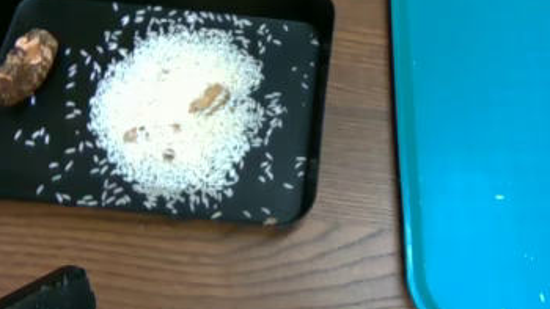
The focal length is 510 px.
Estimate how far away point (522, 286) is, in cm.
35.2
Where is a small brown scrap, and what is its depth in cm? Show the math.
Location: (14, 80)
Endpoints: (7, 57), (40, 85)
Size in the image = sqrt((40 - 7)**2 + (85 - 57)**2) = 43 px
Physical size ~ 2.9 cm
Depth = focal length * physical size / size in the image = 510 * 2.9 / 43 = 34.4 cm
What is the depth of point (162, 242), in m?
0.351
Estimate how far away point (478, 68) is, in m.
0.413
